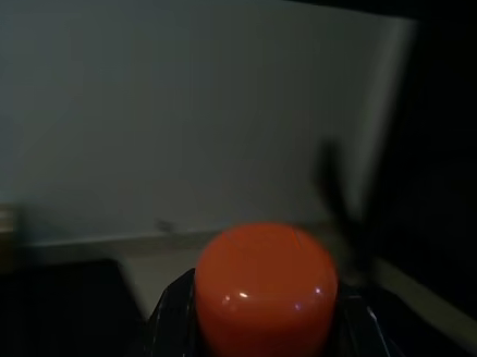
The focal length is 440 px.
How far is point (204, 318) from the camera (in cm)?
7.6
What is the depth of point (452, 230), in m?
0.844
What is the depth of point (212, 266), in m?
0.079
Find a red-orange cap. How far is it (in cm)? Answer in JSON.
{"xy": [267, 280], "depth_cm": 7.4}
